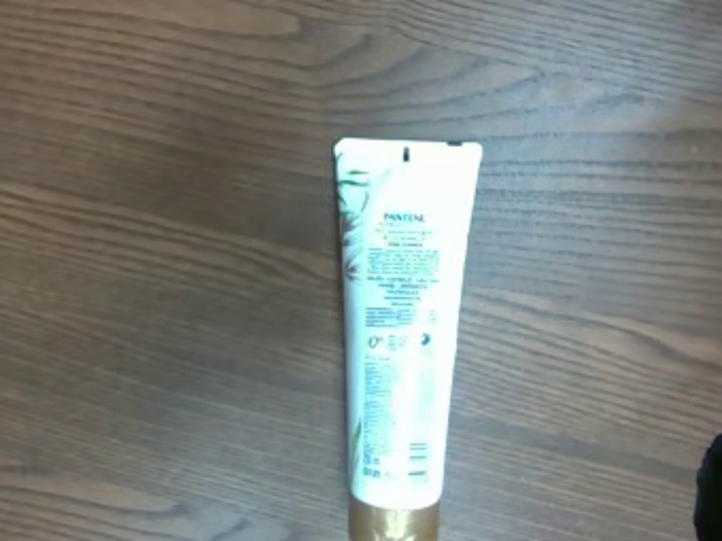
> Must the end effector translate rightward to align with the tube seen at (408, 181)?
yes
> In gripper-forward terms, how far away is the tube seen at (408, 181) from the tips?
about 26.8 centimeters
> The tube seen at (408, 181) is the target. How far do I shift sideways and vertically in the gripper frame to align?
right: 4.4 centimeters; down: 6.5 centimeters
